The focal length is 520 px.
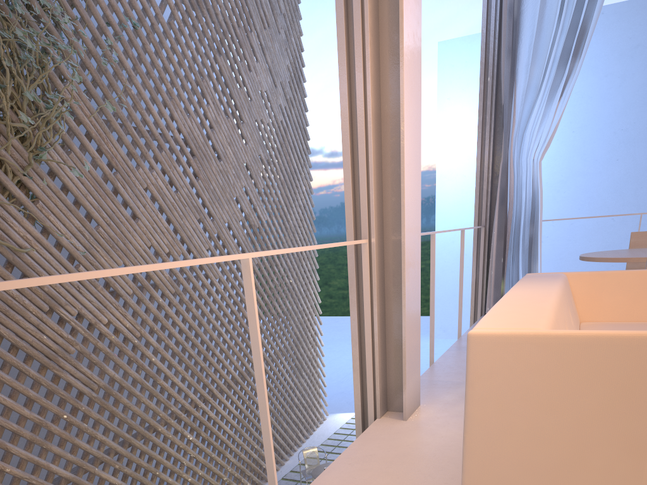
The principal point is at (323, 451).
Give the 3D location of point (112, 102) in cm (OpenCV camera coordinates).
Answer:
(-100, -165, 245)

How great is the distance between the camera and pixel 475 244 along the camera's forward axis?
9.59ft

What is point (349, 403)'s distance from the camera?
20.5ft

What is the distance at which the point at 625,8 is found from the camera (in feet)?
22.3

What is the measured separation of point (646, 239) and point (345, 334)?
319 inches

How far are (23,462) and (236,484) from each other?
2.03 meters

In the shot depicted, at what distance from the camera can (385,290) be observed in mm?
1434

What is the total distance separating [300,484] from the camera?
4086 millimetres

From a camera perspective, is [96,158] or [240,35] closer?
[96,158]

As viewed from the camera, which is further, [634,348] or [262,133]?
[262,133]

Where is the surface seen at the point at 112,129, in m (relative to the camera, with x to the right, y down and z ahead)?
(-1.03, -1.57, 2.53)

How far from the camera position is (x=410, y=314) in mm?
1403

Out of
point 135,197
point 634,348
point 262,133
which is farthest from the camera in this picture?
point 262,133

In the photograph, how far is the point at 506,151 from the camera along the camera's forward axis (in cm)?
264

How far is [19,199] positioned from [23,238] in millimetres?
144

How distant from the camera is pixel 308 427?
525cm

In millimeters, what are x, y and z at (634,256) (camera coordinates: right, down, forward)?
(1234, -777, 2066)

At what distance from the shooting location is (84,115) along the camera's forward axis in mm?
2296

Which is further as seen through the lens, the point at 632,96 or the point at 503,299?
the point at 632,96

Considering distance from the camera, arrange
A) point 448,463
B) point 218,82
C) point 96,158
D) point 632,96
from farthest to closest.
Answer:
1. point 632,96
2. point 218,82
3. point 96,158
4. point 448,463

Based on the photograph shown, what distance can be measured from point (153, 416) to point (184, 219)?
1171 mm

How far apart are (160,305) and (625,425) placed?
8.69 feet

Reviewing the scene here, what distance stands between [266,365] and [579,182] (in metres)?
6.31
